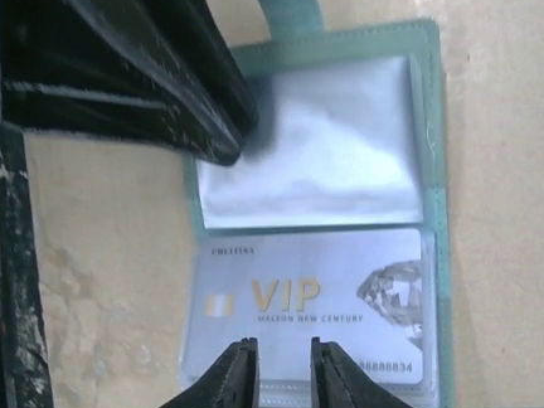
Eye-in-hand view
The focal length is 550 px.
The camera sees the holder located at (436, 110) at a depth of 20cm.
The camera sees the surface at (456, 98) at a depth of 21cm.
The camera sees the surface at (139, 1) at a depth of 15cm.
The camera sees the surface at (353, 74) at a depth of 20cm.
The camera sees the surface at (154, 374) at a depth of 24cm.
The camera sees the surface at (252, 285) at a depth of 21cm.
